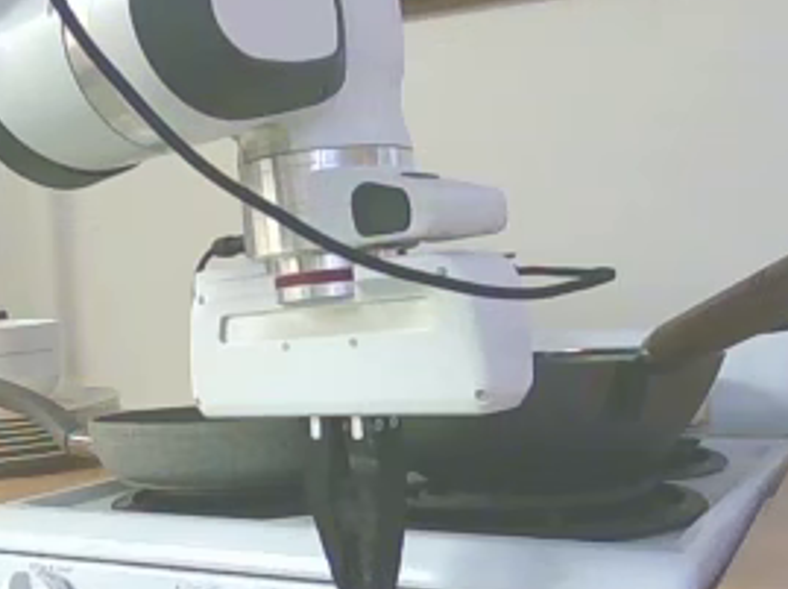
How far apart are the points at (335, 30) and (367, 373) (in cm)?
15.4
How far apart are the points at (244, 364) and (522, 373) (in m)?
0.16
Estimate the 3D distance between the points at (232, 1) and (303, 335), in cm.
17.0
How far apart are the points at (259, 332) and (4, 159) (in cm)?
14.9
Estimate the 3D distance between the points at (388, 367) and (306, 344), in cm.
5.3
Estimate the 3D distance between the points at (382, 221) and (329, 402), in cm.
9.9
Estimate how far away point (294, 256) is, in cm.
54.9
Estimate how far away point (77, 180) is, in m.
0.56
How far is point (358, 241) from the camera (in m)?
0.52
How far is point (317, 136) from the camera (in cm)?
52.9
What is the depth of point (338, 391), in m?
0.56
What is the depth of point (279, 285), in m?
0.57
